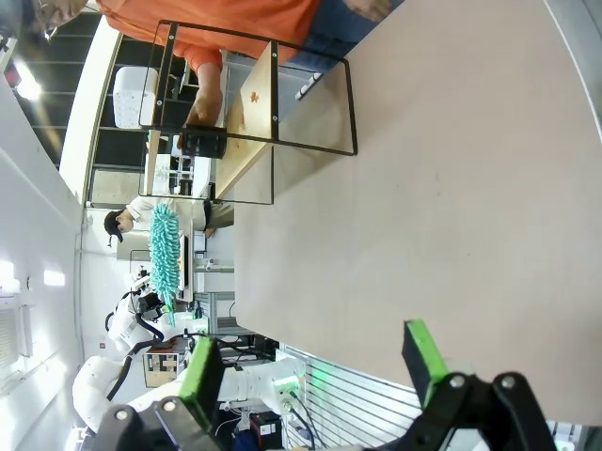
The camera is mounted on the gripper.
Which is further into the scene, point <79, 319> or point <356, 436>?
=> point <79, 319>
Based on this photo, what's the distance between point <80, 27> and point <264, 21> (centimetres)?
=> 662.9
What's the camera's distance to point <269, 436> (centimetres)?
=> 203.2
